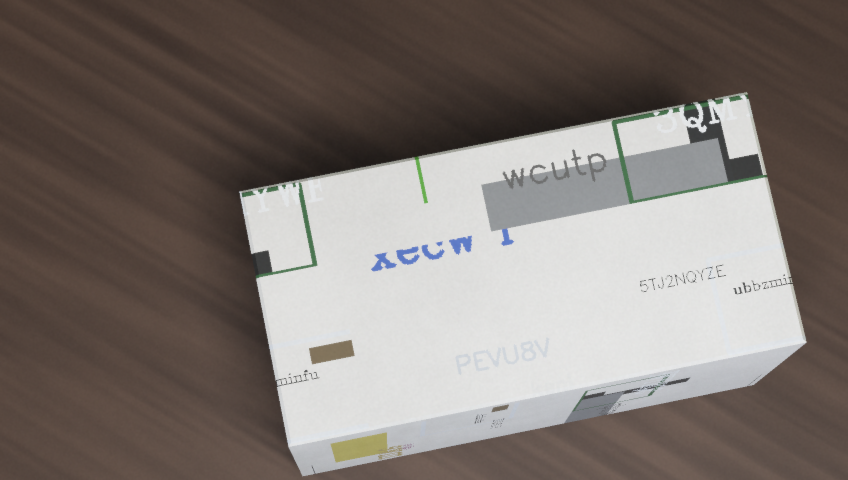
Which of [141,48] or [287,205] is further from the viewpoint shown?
[141,48]

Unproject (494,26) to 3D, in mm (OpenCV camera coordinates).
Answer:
(19, -57, 597)

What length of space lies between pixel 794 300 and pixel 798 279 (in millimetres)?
81

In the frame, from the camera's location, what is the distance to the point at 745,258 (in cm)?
50.7

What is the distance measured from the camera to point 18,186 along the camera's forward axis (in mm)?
587

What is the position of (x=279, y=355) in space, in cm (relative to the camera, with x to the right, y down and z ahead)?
(-3.3, 2.6, 50.1)

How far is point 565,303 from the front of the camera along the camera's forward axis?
19.85 inches

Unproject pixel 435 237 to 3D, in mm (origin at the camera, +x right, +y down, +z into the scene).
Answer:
(3, -1, 507)

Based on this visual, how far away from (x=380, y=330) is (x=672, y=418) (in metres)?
0.109

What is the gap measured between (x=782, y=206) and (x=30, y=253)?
0.199 metres

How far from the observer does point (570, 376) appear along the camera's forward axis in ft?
1.644

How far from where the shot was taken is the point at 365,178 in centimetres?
50.9

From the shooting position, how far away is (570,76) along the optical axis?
0.595m

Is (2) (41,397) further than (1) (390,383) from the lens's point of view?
Yes

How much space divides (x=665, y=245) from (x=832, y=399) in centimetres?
9.7

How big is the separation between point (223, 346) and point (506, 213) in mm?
107

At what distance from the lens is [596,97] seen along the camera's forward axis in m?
0.594

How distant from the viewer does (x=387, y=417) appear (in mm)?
499

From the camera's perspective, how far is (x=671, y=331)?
1.651 ft

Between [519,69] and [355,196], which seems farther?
[519,69]
